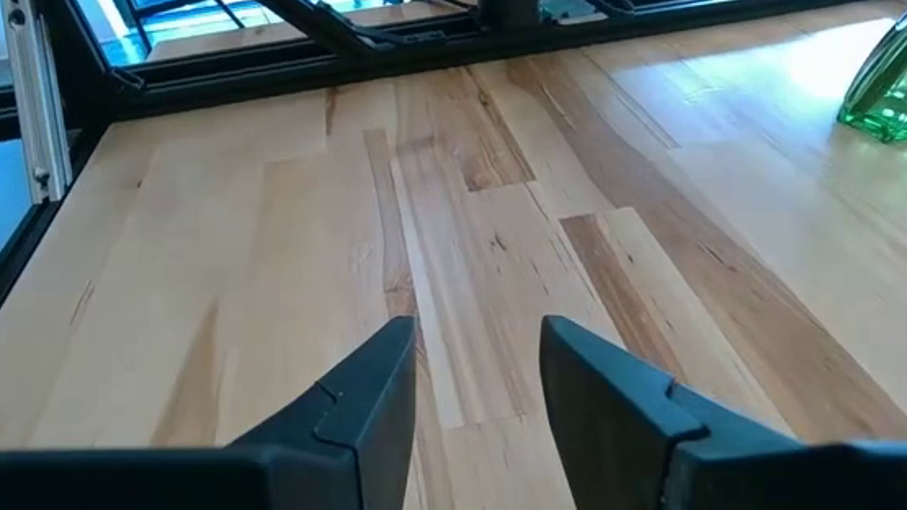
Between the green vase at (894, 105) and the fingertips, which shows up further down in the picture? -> the fingertips
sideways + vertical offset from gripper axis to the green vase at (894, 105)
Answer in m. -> 0.274 m to the right, 0.025 m up
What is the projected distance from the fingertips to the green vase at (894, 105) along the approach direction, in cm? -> ~24.2 cm
